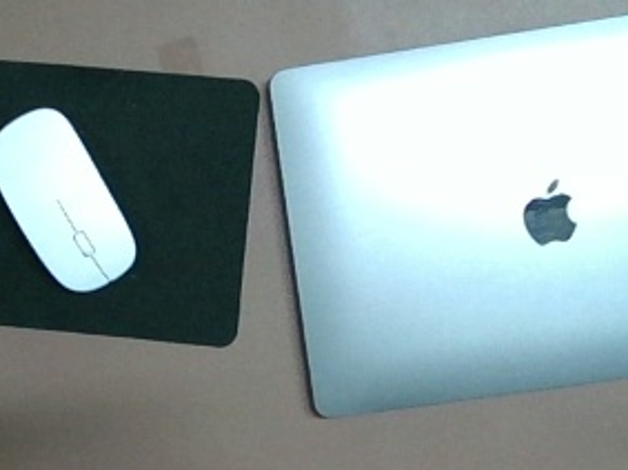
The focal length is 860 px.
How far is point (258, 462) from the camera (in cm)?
54.6
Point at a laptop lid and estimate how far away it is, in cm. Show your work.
Pixel: (564, 205)
Endpoints: (530, 31), (579, 382)
Size in pixels = √((579 - 530)² + (382 - 31)²) = 354 px
Actual size ≈ 21.0 cm
Distance from the camera = focal length · actual size / size in pixels = 860 · 21.0 / 354 = 51.0 cm
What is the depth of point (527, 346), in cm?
52.1
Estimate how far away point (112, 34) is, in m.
0.52
